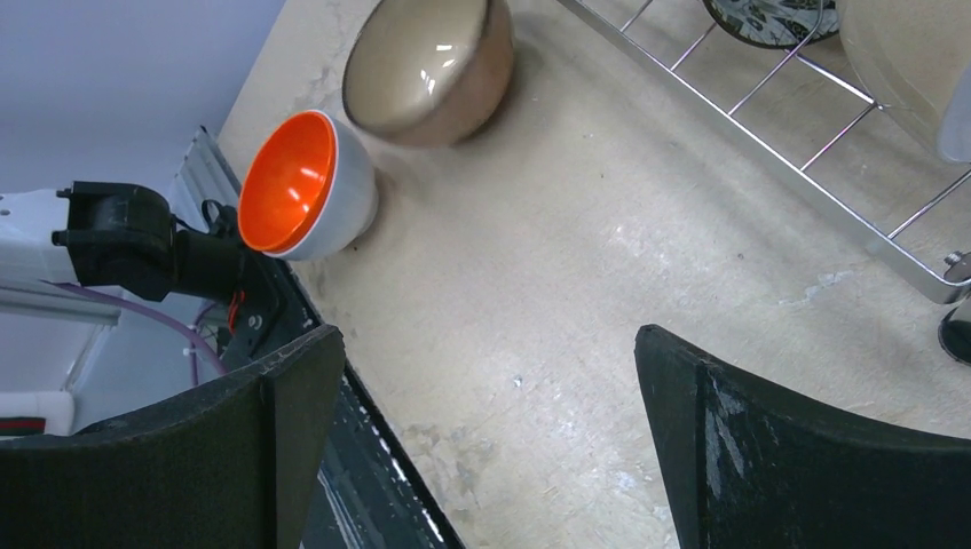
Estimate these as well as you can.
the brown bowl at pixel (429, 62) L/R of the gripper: Left.
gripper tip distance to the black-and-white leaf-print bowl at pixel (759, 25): 16.0 cm.
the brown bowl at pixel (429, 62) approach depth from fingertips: 25.7 cm.
